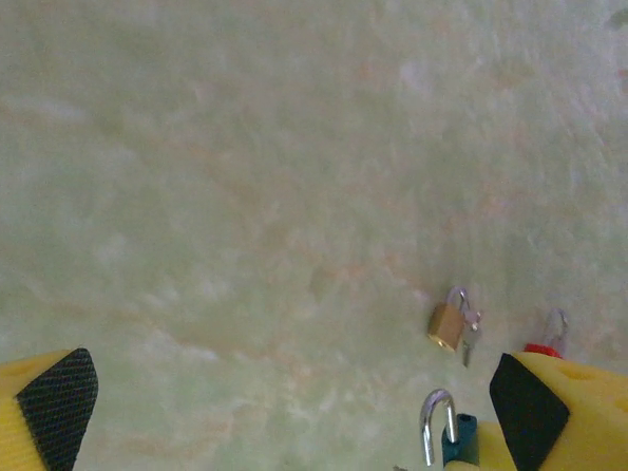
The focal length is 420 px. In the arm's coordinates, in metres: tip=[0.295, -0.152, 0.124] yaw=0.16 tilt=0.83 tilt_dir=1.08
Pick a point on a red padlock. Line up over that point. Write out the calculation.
Red padlock: at (554, 341)
Going straight down, the gripper lands at: (160, 306)
Error right in the picture ≈ 0.345 m
Error up in the picture ≈ -0.046 m
Picture right, in the arm's axes = (cos(yaw), sin(yaw)) = (cos(0.16), sin(0.16)) = (0.987, 0.159)
Picture up, in the arm's axes = (-sin(yaw), cos(yaw)) = (-0.159, 0.987)
Move = error right * picture right + error up * picture up = 0.345 * (0.987, 0.159) + (-0.046) * (-0.159, 0.987) = (0.348, 0.009) m
New position = tip + move = (0.295, -0.152) + (0.348, 0.009) = (0.643, -0.143) m
Distance to move = sqrt(0.348^2 + 0.009^2) = 0.348 m
Already lined up (within 0.02 m)? 0.348 >= 0.02, so no
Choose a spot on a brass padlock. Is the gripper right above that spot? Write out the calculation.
Brass padlock: at (445, 325)
Going straight down, the gripper lands at: (160, 306)
Error right in the picture ≈ 0.185 m
Error up in the picture ≈ -0.020 m
Picture right, in the arm's axes = (cos(yaw), sin(yaw)) = (cos(0.16), sin(0.16)) = (0.987, 0.159)
Picture up, in the arm's axes = (-sin(yaw), cos(yaw)) = (-0.159, 0.987)
Move = error right * picture right + error up * picture up = 0.185 * (0.987, 0.159) + (-0.020) * (-0.159, 0.987) = (0.186, 0.010) m
New position = tip + move = (0.295, -0.152) + (0.186, 0.010) = (0.481, -0.142) m
Distance to move = sqrt(0.186^2 + 0.010^2) = 0.186 m
Lined up (within 0.02 m)? 0.186 >= 0.02, so no
